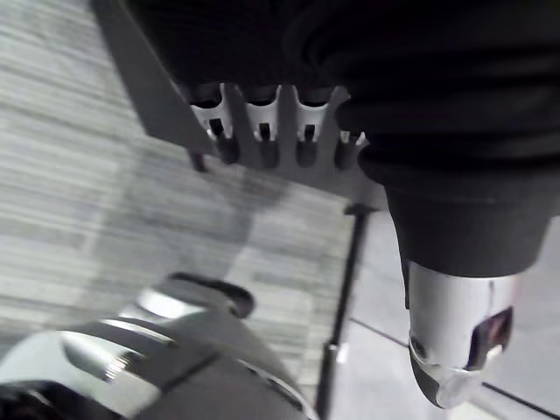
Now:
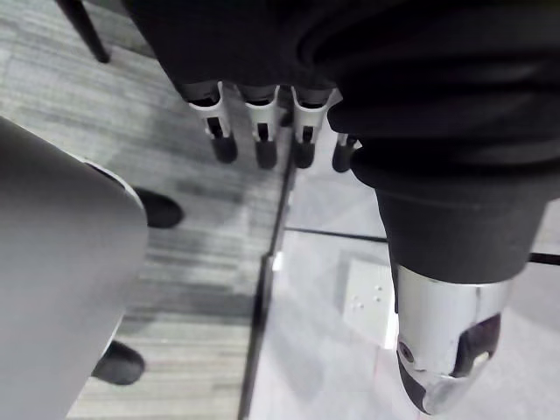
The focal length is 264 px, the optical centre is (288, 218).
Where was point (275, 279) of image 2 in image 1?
[340, 372]
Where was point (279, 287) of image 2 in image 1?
[345, 381]
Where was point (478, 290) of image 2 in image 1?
on the gripper
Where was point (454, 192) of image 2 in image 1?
on the gripper
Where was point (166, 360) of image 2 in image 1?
out of view
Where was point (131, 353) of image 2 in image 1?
out of view
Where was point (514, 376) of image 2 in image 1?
out of view
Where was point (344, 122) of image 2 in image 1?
on the gripper
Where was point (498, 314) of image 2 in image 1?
on the gripper
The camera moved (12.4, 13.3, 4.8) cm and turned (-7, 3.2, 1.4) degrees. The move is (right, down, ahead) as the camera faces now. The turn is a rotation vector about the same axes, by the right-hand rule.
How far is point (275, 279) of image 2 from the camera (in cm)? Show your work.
Same point in image 1: (340, 372)
Lens distortion: small
Corrected for the turn = (340, 372) rotated by (7, -3.2, -1.4) degrees = (325, 329)
Disparity in x = 325 - 275 = 50 px
Pixels from centre = 325 - 288 = 37 px
Depth = (focal length · move right - pixels from centre · move ahead) / disparity = (264 · 12.4 - 37 · 4.8) / 50 = (3273.6 - 177.6) / 50 = 3096 / 50 = 61.9 cm
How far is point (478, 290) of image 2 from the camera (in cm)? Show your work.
Same point in image 1: it moves with the camera, so can't triangulate
Estimated depth ≈ 6.3 cm
